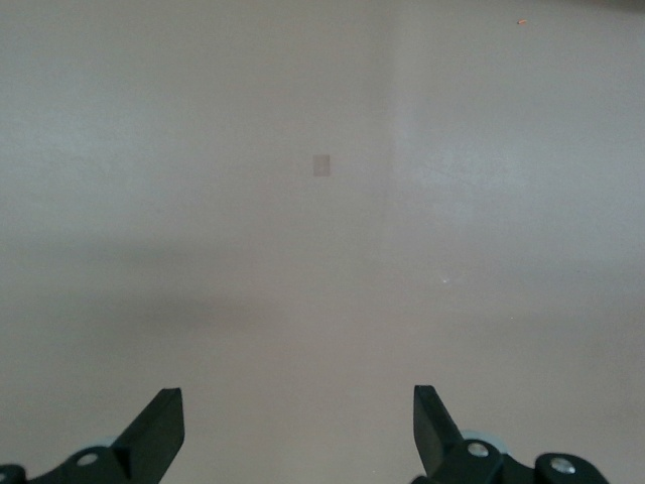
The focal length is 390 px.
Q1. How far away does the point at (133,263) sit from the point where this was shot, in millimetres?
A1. About 546mm.

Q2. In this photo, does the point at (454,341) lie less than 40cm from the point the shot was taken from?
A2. no

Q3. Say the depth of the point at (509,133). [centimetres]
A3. Around 54.4cm.

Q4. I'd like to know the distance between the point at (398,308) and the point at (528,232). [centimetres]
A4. The distance is about 21.9cm.

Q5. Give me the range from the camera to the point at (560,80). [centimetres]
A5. Around 53.7cm.

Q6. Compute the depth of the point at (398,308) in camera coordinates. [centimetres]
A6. About 57.2cm.

